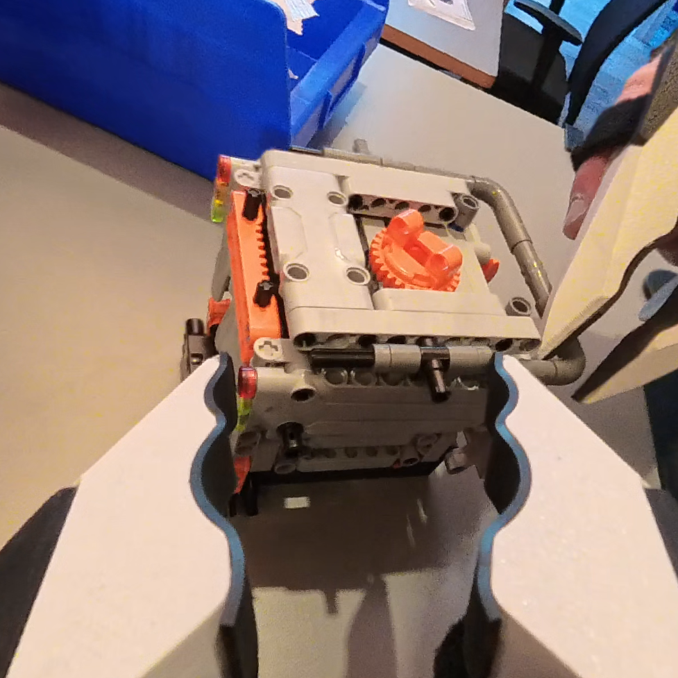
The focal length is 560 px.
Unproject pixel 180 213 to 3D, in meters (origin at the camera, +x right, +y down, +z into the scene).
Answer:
(-0.083, -0.062, 0.311)

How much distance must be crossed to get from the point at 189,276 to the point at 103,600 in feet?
0.74

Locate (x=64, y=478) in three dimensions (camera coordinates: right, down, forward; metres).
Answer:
(-0.099, 0.052, 0.201)

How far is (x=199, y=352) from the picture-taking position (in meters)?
0.21

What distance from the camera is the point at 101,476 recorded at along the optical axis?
0.301 feet

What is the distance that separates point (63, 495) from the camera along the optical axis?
0.09 meters

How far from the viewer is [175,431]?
0.10m

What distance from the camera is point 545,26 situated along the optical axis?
1.87m

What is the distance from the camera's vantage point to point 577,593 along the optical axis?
6.7 cm

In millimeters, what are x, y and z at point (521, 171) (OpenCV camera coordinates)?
(145, -127, 460)

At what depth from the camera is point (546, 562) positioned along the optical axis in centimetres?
7.2

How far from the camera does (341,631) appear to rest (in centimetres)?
19.1

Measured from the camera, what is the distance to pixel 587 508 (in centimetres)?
8.2
